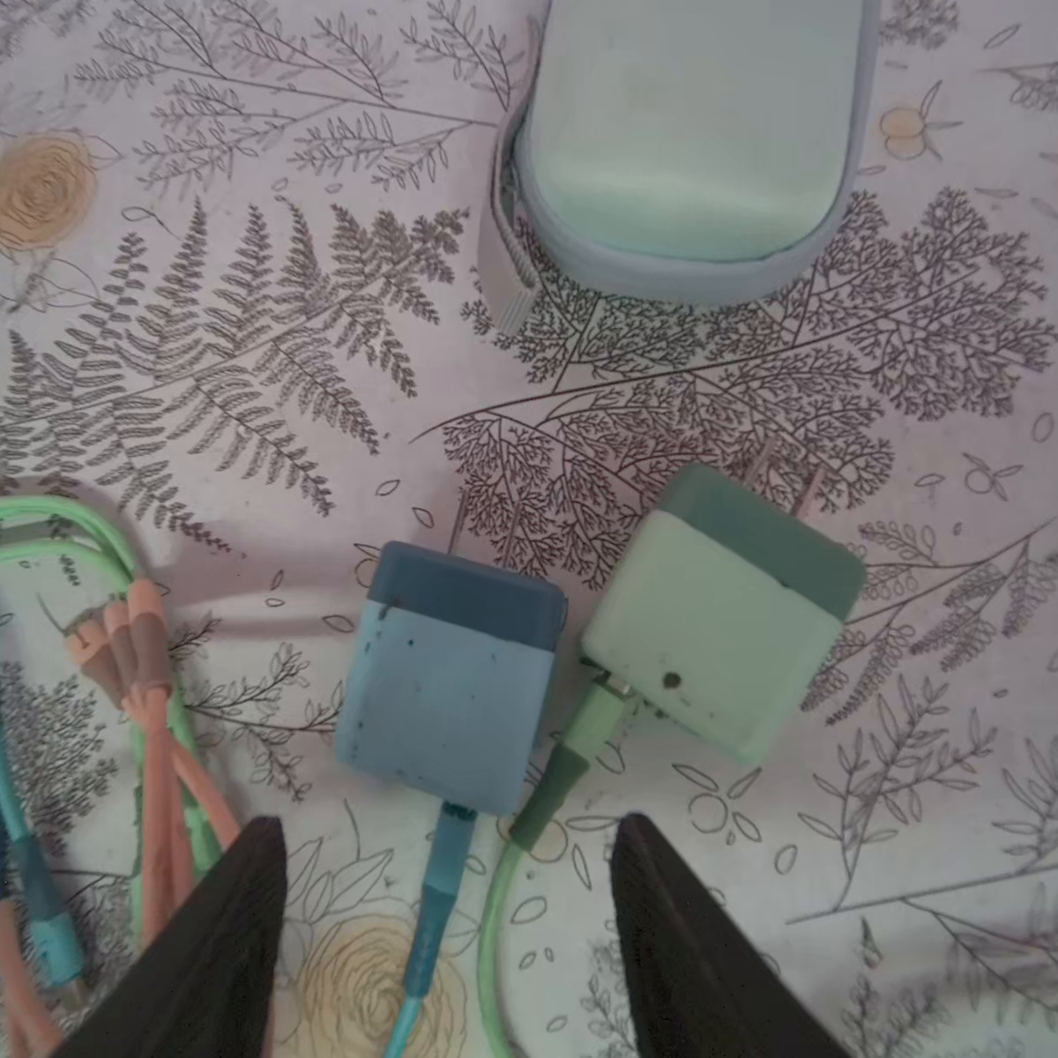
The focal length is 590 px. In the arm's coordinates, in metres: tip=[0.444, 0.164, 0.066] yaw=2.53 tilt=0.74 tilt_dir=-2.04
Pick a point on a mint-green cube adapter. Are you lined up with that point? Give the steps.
Mint-green cube adapter: at (733, 592)
Going straight down, the gripper lands at: (460, 815)
Offset right in the picture ≈ 0.055 m
Offset up in the picture ≈ 0.040 m
Picture right, in the arm's axes = (cos(yaw), sin(yaw)) = (cos(2.53), sin(2.53)) = (-0.819, 0.574)
Picture up, in the arm's axes = (-sin(yaw), cos(yaw)) = (-0.574, -0.819)
Move = offset right × picture right + offset up × picture up = 0.055 × (-0.819, 0.574) + 0.040 × (-0.574, -0.819) = (-0.068, -0.001) m
Goal = tip + move = (0.444, 0.164) + (-0.068, -0.001) = (0.376, 0.163) m
Distance to move = √((-0.068)² + (-0.001)²) = 0.068 m
Lined up (within 0.02 m)? 0.068 ≥ 0.02, so no
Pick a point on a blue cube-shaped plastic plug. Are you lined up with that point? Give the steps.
Blue cube-shaped plastic plug: at (450, 674)
Going straight down, the gripper lands at: (460, 815)
Offset right in the picture ≈ -0.001 m
Offset up in the picture ≈ 0.026 m
Picture right, in the arm's axes = (cos(yaw), sin(yaw)) = (cos(2.53), sin(2.53)) = (-0.819, 0.574)
Picture up, in the arm's axes = (-sin(yaw), cos(yaw)) = (-0.574, -0.819)
Move = offset right × picture right + offset up × picture up = -0.001 × (-0.819, 0.574) + 0.026 × (-0.574, -0.819) = (-0.014, -0.022) m
Goal = tip + move = (0.444, 0.164) + (-0.014, -0.022) = (0.430, 0.142) m
Distance to move = √((-0.014)² + (-0.022)²) = 0.026 m
Lined up (within 0.02 m)? 0.026 ≥ 0.02, so no
